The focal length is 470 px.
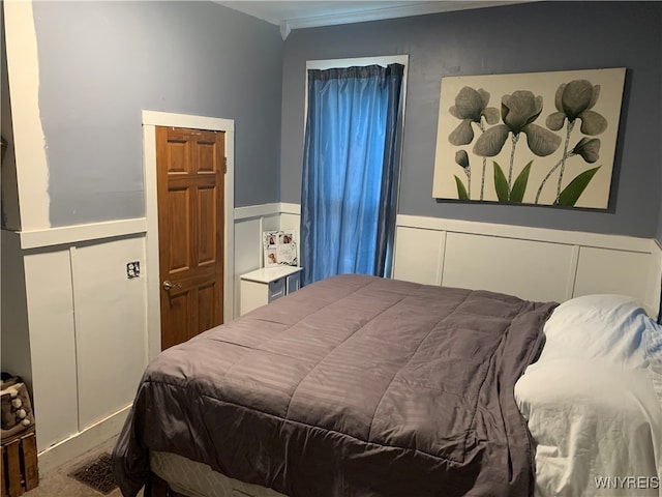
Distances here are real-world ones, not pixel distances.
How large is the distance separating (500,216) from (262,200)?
178 cm

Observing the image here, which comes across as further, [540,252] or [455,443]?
[540,252]

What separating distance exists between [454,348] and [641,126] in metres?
1.89

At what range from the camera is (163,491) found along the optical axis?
1.91 meters

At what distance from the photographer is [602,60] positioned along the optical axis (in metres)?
2.79

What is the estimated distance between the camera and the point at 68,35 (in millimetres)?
2221

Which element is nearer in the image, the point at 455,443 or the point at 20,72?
the point at 455,443

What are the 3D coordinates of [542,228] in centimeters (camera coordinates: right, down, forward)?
(136, -13, 306)

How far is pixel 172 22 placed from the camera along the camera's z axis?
2.78 m

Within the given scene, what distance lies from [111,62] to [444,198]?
2201 mm

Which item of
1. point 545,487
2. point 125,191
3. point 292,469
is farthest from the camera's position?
point 125,191

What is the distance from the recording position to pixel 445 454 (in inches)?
53.7

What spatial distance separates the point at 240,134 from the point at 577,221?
2341 millimetres

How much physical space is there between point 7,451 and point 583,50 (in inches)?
145

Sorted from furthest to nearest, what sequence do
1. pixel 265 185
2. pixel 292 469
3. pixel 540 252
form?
pixel 265 185
pixel 540 252
pixel 292 469

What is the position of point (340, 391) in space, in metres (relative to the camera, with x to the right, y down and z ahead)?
(0.03, 0.48, 1.59)

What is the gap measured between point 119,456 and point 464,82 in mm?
2870

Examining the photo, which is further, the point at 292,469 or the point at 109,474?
the point at 109,474

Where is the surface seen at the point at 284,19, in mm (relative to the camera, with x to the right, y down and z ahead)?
(-348, -1732, 3582)

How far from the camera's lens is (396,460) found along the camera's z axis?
140 centimetres

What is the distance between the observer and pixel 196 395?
171 cm

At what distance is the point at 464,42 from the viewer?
3145 mm

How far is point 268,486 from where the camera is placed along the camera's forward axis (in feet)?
5.24
